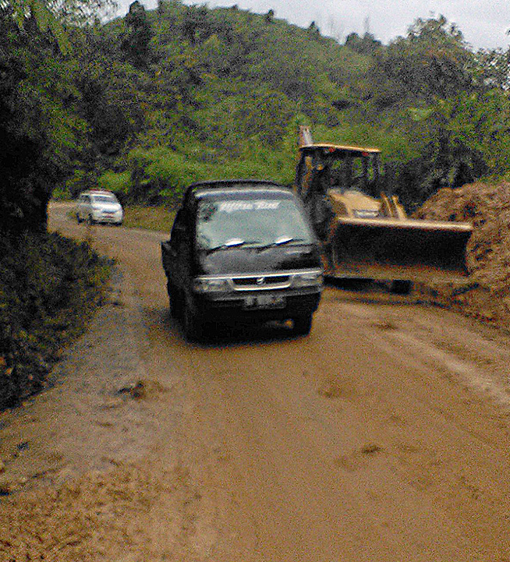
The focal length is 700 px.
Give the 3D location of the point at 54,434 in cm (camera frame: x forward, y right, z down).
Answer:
(588, -170, 130)

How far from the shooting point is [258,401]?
21.5ft

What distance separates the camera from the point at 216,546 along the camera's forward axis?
13.0ft

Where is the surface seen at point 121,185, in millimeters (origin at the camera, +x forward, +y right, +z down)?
(37134, -7094, -5043)

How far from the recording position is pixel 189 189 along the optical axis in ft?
33.4

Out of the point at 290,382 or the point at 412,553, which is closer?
the point at 412,553

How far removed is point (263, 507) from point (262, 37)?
165ft

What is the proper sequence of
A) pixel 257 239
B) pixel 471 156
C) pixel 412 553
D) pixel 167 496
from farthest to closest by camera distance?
pixel 471 156, pixel 257 239, pixel 167 496, pixel 412 553

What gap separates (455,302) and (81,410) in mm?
7303

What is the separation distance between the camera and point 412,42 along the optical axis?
2891cm

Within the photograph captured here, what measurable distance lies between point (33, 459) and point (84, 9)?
30.9 feet

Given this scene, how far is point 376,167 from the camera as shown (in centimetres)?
1365

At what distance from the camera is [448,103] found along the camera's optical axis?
1833 cm

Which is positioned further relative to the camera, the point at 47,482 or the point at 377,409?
the point at 377,409

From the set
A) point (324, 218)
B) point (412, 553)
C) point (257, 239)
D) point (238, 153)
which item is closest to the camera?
point (412, 553)

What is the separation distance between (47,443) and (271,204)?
478 centimetres

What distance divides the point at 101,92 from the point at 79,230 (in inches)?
352

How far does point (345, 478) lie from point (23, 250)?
320 inches

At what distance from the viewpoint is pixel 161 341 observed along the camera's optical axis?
9.26 metres

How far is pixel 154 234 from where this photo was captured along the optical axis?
26.9 m

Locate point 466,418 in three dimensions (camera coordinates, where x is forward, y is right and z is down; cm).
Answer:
(584, 179, 116)

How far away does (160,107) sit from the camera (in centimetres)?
3851

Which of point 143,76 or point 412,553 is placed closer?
point 412,553
